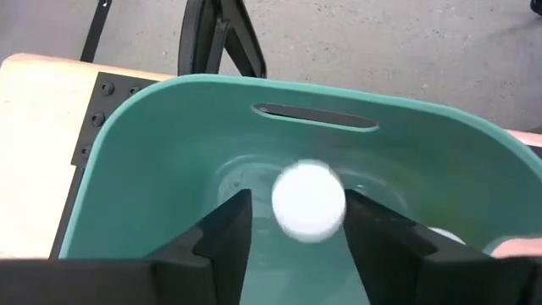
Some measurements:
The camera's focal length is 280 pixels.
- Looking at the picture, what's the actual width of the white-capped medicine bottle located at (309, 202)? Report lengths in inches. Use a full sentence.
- A grasp on the white-capped medicine bottle located at (309, 202) requires a jaw opening of about 1.0 inches.
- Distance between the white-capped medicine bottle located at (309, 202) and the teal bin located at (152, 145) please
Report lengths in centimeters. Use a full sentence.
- The 3D distance between the white-capped medicine bottle located at (309, 202) and the teal bin located at (152, 145) comes to 6.8 centimeters.
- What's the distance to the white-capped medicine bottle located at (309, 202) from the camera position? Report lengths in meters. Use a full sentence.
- The camera is separated from the white-capped medicine bottle located at (309, 202) by 0.096 meters.
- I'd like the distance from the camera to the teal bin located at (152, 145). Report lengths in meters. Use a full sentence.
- The teal bin located at (152, 145) is at a depth of 0.114 meters.
